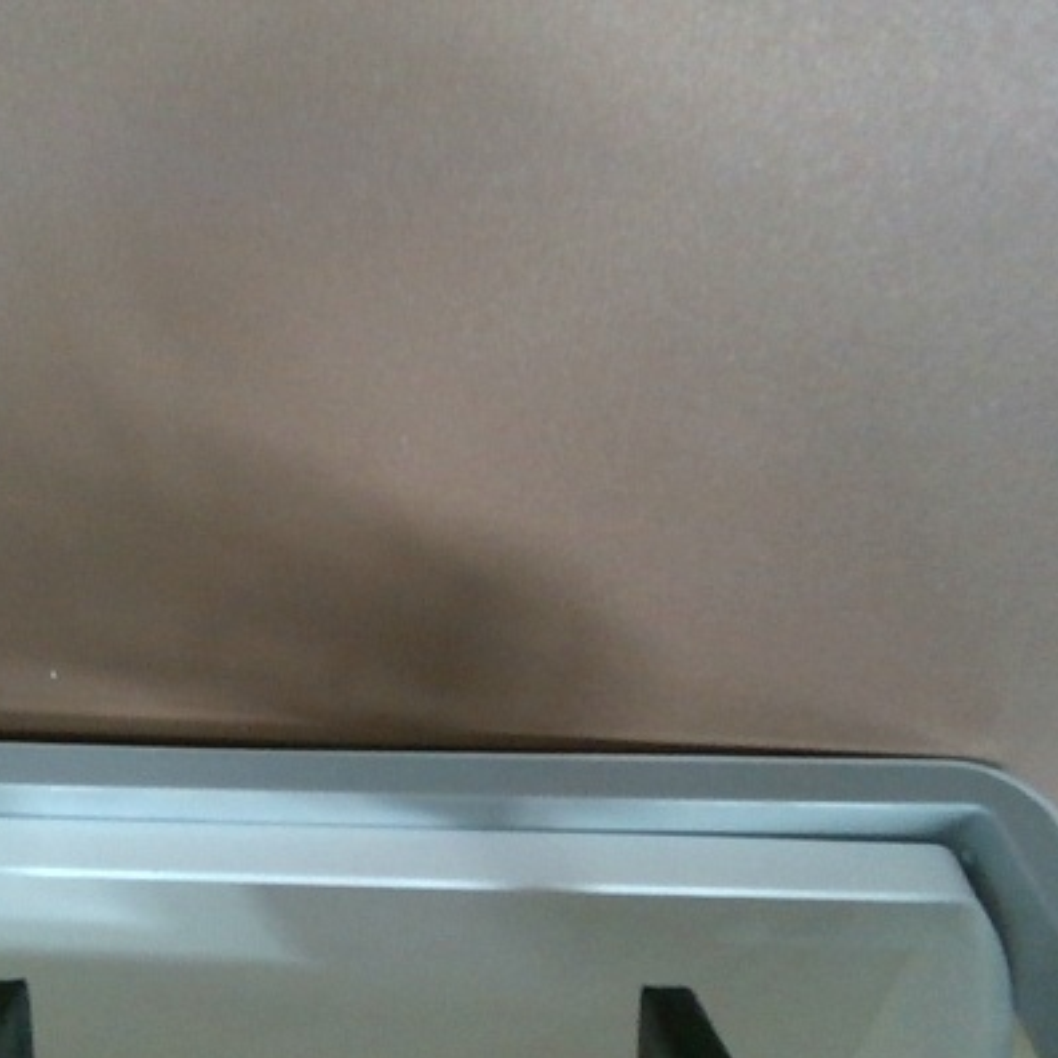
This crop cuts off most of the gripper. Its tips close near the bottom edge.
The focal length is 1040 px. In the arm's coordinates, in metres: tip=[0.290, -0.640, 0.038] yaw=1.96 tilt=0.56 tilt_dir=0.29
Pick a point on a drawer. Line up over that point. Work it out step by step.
Drawer: at (337, 872)
Going straight down, the gripper lands at: (349, 932)
Offset right in the image ≈ -0.001 m
Offset up in the image ≈ 0.017 m
Image right, in the arm's axes = (cos(yaw), sin(yaw)) = (cos(1.96), sin(1.96)) = (-0.379, 0.925)
Image up, in the arm's axes = (-sin(yaw), cos(yaw)) = (-0.925, -0.379)
Move = offset right · image right + offset up · image up = -0.001 · (-0.379, 0.925) + 0.017 · (-0.925, -0.379) = (-0.015, -0.007) m
New position = tip + move = (0.290, -0.640) + (-0.015, -0.007) = (0.275, -0.647) m
Distance to move = √((-0.015)² + (-0.007)²) = 0.017 m
Lined up before moving (within 0.02 m)? 0.017 < 0.02, so yes
